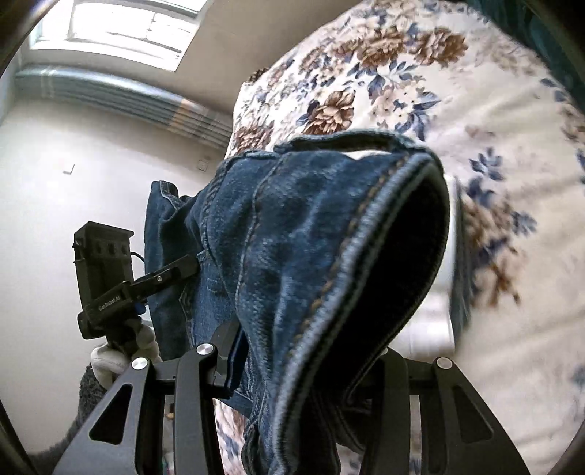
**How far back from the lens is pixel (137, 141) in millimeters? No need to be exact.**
1365 mm

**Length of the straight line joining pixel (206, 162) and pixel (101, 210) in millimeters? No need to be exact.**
988 mm

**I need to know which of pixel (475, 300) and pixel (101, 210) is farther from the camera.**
pixel (101, 210)

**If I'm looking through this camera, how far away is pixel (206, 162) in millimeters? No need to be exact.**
1768 mm

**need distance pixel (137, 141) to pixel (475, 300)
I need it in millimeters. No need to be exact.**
2081 mm

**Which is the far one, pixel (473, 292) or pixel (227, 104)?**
pixel (227, 104)

